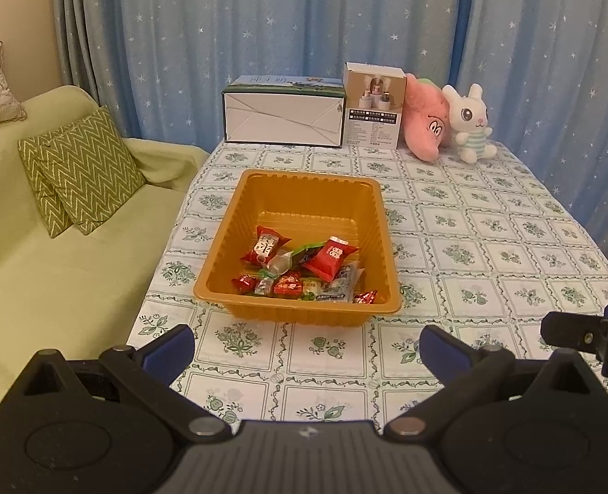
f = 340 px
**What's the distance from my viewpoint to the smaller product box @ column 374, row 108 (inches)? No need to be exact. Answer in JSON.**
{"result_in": 29}

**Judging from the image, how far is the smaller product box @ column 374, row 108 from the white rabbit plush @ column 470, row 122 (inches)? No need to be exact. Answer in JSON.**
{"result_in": 9}

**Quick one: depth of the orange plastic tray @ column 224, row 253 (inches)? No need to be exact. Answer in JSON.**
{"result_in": 16}

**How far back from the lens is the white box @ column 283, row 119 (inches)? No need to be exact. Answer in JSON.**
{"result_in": 29}

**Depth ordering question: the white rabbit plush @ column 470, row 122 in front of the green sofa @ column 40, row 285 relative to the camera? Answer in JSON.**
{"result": true}

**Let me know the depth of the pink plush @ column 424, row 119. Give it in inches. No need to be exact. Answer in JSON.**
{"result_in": 29}

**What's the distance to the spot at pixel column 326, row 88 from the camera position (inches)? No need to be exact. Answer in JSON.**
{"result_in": 29}

